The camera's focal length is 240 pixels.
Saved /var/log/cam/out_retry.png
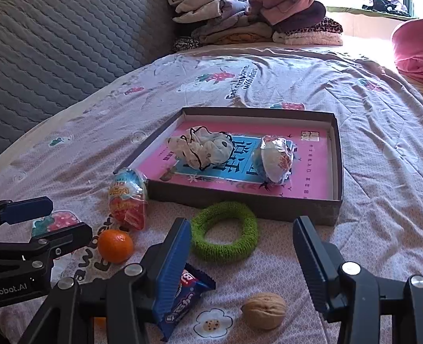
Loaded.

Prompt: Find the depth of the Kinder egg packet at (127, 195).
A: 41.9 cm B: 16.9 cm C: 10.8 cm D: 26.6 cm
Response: D

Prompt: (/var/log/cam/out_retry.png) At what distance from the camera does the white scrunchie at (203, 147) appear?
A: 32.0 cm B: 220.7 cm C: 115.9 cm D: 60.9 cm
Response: A

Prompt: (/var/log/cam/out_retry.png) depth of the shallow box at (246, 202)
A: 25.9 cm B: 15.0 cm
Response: A

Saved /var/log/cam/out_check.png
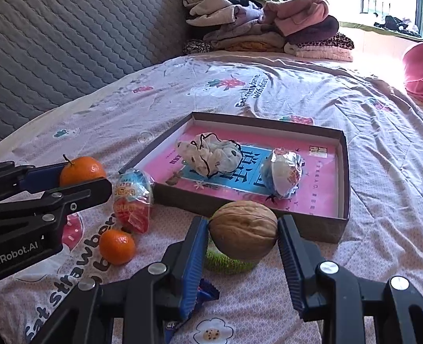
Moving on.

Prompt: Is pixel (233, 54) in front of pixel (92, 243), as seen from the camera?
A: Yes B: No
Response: B

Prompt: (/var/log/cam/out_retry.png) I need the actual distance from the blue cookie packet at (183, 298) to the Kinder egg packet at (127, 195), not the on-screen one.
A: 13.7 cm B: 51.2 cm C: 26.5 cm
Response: A

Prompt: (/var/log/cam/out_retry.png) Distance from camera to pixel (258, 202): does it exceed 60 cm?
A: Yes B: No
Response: B

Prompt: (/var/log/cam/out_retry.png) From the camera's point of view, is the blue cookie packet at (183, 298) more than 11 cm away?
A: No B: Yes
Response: B

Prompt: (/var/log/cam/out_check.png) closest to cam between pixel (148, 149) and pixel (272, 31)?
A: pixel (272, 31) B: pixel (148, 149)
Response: B

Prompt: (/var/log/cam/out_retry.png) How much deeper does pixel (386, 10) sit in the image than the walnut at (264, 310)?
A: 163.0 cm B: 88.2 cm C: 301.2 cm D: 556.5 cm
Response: A

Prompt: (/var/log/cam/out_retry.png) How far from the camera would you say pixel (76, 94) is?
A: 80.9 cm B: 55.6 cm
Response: A

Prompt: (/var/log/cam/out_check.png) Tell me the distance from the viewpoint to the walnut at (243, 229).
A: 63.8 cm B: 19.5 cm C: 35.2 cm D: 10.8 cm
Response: D

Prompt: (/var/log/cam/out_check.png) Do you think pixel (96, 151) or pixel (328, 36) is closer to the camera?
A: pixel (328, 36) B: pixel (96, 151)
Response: B

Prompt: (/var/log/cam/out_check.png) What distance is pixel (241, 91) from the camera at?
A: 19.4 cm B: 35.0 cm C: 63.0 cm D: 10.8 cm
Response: C

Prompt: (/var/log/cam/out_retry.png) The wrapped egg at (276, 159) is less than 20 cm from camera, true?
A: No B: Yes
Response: A

